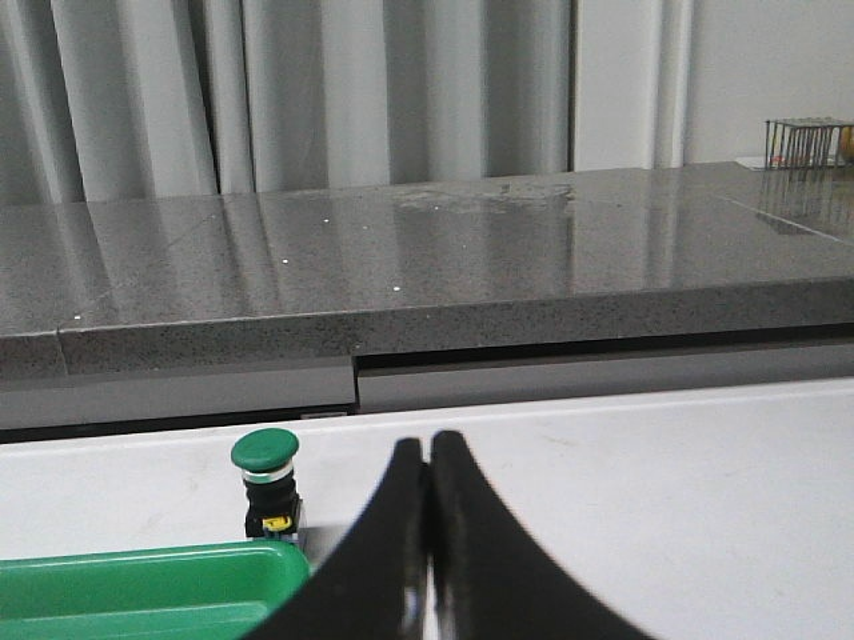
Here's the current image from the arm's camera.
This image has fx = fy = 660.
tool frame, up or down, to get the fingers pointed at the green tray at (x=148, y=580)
down
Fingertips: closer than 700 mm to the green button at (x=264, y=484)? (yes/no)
Yes
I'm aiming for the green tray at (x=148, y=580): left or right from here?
left
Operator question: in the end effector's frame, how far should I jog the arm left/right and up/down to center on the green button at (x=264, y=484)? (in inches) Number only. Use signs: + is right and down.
-3.7, 6.2
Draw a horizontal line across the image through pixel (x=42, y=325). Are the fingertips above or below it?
Below
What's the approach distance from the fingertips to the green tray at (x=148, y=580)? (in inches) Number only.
7.6
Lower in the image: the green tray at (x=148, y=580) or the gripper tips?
The green tray at (x=148, y=580)
